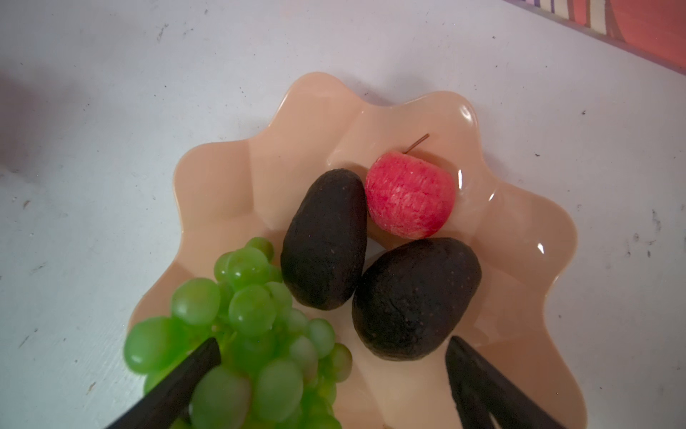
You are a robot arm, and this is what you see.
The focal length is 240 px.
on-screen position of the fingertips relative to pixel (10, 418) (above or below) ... above
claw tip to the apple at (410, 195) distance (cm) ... 9.2
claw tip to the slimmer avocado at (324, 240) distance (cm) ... 6.5
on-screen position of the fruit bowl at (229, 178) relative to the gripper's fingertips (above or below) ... above
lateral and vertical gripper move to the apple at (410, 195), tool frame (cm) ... 4.8 right and 3.1 up
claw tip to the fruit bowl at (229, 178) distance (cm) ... 12.6
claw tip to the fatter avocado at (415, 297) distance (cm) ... 6.5
